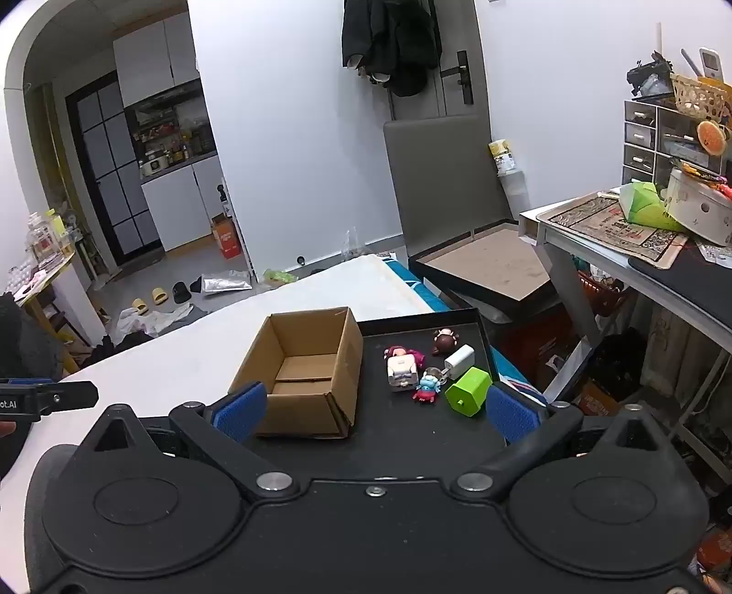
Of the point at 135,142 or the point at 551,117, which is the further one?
the point at 135,142

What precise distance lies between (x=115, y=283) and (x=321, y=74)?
8.534ft

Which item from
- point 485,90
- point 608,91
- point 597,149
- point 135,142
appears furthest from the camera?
point 135,142

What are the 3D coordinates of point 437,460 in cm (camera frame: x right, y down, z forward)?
(8.1, 20.7, 41.1)

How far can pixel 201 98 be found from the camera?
2484 mm

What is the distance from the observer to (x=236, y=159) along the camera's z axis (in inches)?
58.89

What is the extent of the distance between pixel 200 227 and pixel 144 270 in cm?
68.9

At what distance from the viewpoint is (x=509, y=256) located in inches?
34.23

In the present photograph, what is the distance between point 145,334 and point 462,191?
1547 mm

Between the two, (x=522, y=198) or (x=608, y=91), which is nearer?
(x=608, y=91)

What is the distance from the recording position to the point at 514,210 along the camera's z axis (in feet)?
3.534

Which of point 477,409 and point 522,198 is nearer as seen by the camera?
point 477,409

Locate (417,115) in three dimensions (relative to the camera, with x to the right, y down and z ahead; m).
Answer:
(0.199, -0.898, 1.452)

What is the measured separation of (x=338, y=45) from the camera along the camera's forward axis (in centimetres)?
135.8

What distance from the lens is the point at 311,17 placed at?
48.13 inches

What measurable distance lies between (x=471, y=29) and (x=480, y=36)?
0.189 ft

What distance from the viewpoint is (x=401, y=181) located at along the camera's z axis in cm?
95.6

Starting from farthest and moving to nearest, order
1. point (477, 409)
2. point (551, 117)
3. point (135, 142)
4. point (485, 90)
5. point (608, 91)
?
point (135, 142) → point (485, 90) → point (551, 117) → point (608, 91) → point (477, 409)

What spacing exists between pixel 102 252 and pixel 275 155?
2.615m

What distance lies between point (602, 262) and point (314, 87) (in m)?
1.616

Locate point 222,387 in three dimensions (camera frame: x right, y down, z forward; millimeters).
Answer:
(-299, 164, 602)

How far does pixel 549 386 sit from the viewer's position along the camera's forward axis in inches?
30.47

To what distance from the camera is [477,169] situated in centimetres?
102.3
